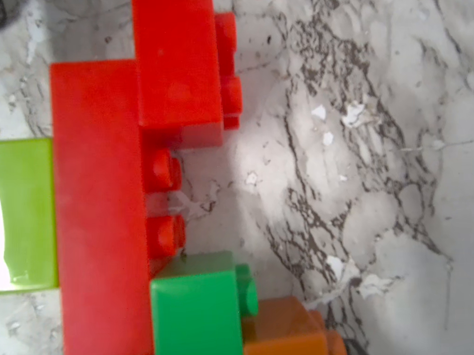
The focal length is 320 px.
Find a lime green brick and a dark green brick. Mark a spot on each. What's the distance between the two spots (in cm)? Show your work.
Lime green brick: at (10, 215), depth ≈ 7.3 cm
Dark green brick: at (200, 351), depth ≈ 6.9 cm
Difference in the image plane ≈ 5.3 cm
Depth difference = 7.3 - 6.9 = 0.4 cm
Total distance = √(difference in the image plane² + depth difference²) = √(5.3² + 0.4²) = 5.3 cm
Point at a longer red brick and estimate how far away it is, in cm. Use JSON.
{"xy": [100, 215], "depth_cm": 7.2}
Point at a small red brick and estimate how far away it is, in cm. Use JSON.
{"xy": [176, 58], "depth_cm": 7.6}
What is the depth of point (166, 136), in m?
0.08
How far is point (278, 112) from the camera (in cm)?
10.7
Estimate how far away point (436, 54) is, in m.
0.11
